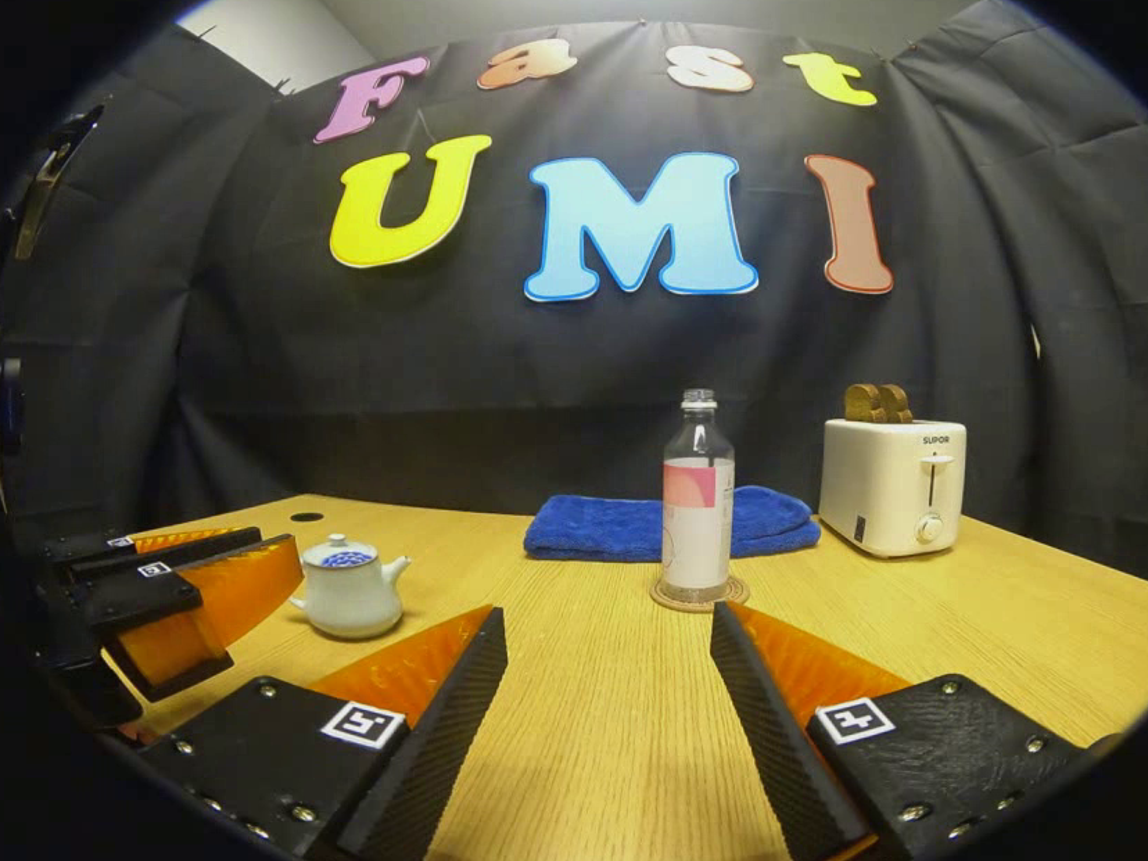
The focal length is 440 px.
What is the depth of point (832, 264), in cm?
63.1
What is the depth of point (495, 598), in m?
0.35
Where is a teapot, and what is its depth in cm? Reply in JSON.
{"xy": [354, 601], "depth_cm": 24.9}
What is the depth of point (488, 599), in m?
0.35
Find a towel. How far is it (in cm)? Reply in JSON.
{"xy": [587, 527], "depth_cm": 50.0}
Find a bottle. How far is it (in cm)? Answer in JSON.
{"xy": [698, 451], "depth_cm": 33.9}
